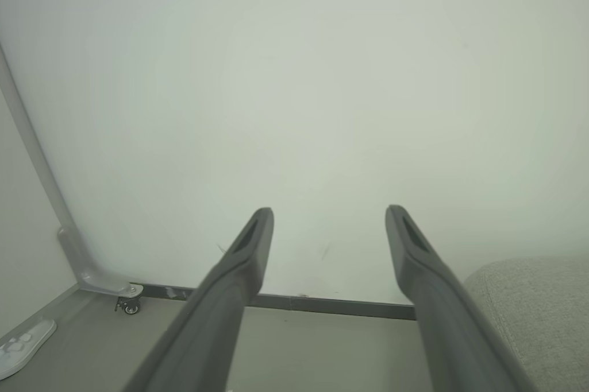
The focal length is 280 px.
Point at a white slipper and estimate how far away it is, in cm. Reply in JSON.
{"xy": [16, 350], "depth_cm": 63.5}
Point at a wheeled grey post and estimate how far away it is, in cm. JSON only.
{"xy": [90, 282], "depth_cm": 76.9}
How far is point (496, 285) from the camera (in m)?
0.334
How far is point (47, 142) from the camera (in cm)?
67.4
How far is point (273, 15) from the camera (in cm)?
45.9
